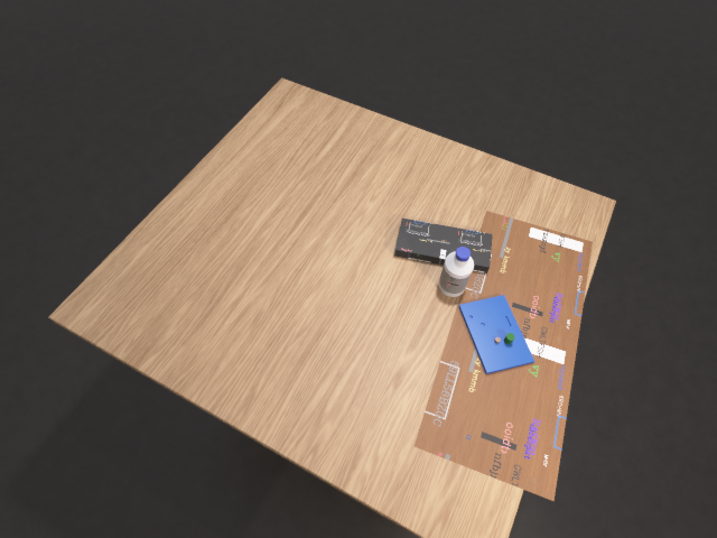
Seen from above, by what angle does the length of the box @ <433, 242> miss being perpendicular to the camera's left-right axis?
79°

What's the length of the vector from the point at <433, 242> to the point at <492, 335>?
26.1 centimetres

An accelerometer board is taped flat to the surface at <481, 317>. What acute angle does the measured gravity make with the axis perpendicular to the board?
1°

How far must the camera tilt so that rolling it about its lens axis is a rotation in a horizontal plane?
32°

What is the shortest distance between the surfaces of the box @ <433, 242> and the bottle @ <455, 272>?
1.8 centimetres

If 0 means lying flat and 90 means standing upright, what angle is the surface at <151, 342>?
0°

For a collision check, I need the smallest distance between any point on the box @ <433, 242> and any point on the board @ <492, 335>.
6.8 centimetres

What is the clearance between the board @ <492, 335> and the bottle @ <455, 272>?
2.6 centimetres

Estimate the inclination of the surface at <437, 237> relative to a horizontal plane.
0°

